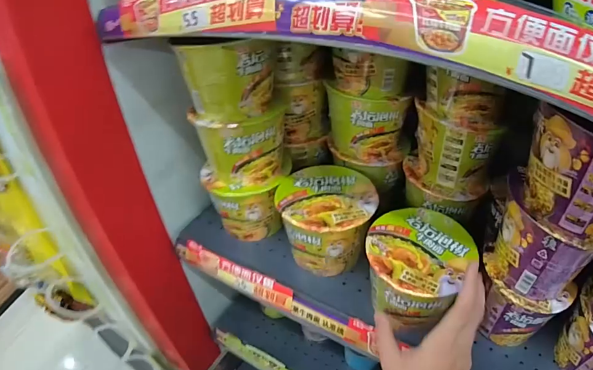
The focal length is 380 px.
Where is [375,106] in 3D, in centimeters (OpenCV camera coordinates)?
(10.8, -10.9, 50.2)

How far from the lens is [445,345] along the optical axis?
0.327m

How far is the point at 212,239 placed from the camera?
60.5 centimetres

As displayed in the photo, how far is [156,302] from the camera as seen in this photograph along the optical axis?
1.961 ft

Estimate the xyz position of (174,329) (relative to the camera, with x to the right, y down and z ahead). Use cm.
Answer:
(-23.7, 27.6, 66.6)

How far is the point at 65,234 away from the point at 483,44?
69.7cm

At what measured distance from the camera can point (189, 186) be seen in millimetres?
607

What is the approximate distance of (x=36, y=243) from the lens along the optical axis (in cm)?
79.0

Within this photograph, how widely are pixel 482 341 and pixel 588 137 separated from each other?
0.303m

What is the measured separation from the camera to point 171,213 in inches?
23.52

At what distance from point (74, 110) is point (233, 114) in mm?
201

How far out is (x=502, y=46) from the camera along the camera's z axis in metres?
0.187

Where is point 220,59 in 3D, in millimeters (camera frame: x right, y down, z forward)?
(-82, -144, 402)

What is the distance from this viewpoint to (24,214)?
72.8cm

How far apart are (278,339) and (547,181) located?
2.012ft

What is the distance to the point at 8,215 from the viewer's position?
30.76 inches
